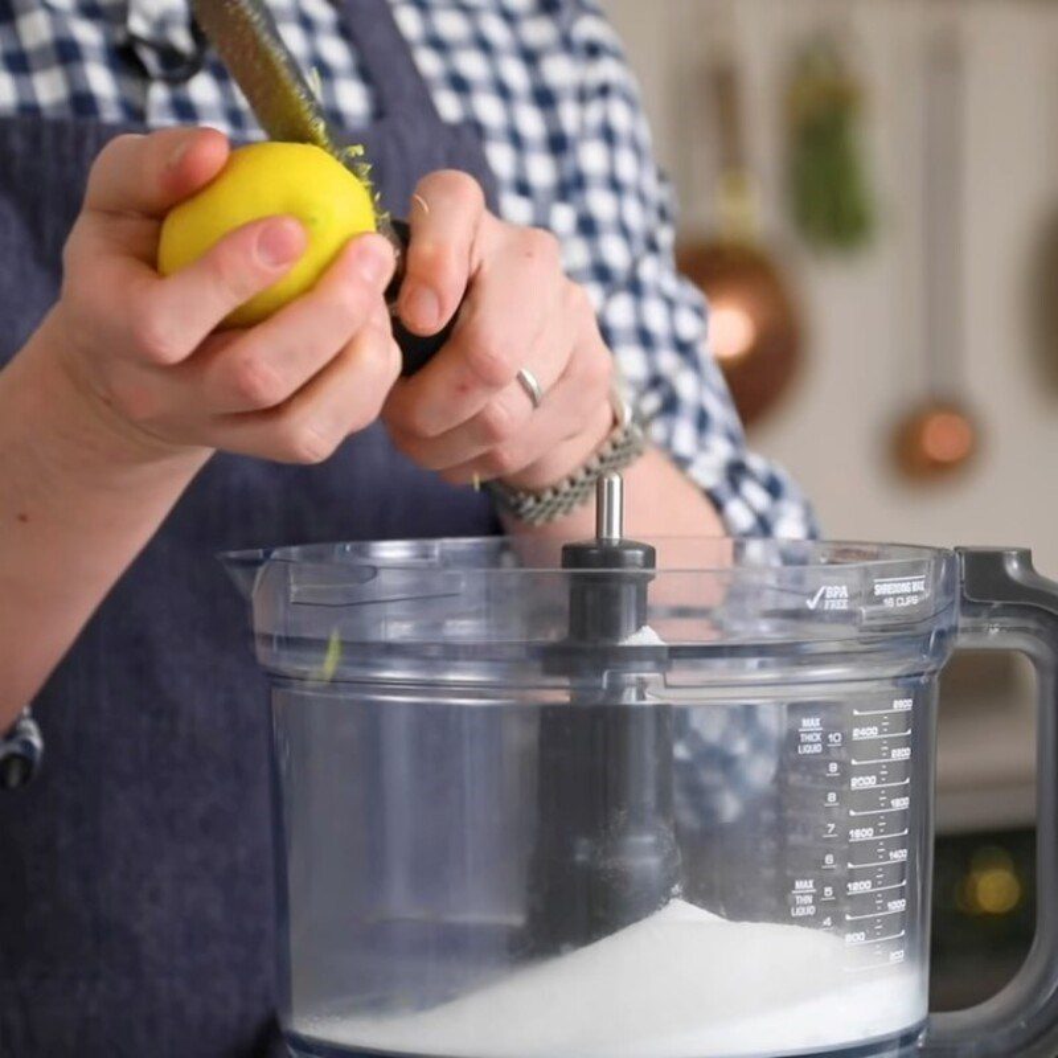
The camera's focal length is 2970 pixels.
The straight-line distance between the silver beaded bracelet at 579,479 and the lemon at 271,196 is 24.8 centimetres.
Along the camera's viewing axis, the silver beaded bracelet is 108.8 centimetres out.
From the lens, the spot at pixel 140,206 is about 89.3 centimetres away.
